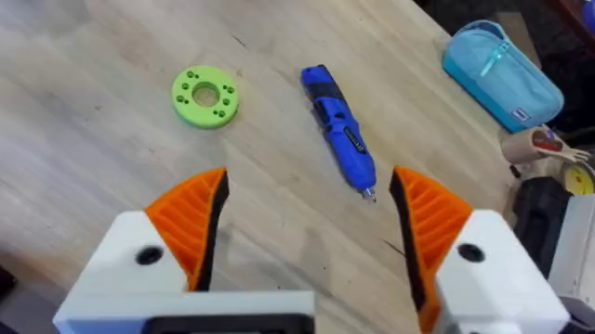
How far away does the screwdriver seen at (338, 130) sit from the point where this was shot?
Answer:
Roughly 49.4 cm.
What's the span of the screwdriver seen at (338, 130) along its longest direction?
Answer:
My estimate is 22.0 cm.
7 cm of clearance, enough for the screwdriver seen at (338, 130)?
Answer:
Yes
